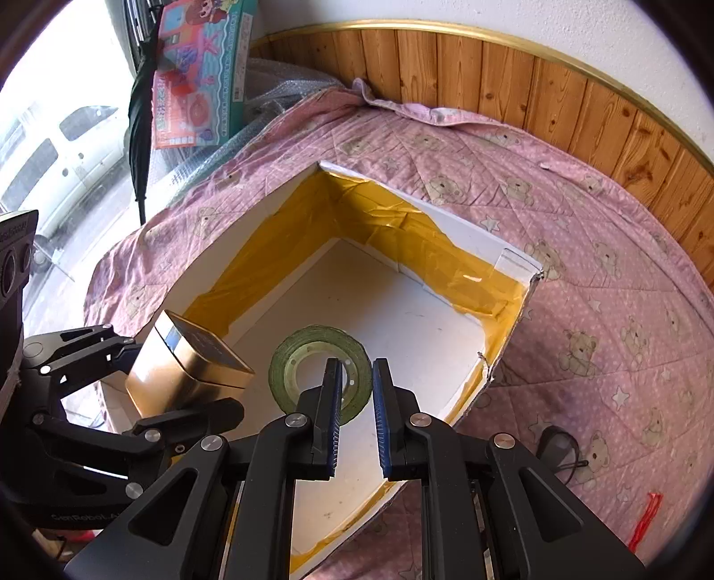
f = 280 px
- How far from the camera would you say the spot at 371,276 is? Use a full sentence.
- The image puts the spot at 371,276 at a depth of 31.5 cm.
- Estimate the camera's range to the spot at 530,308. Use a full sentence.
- Along the camera's viewing axis, the spot at 530,308 is 26.5 cm out.
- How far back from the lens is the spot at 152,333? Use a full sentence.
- The z-distance from the camera to the spot at 152,333 is 11.3 cm.
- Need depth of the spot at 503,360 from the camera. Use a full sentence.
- The distance from the camera to the spot at 503,360 is 24.6 cm.
